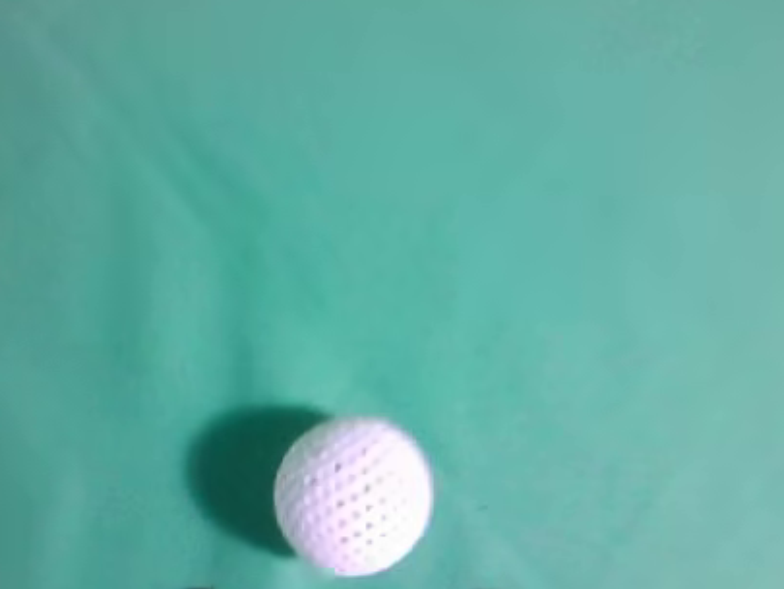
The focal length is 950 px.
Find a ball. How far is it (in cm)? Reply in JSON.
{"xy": [355, 495], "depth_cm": 24.5}
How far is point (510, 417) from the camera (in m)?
0.286
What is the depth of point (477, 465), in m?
0.285
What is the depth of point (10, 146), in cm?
29.3
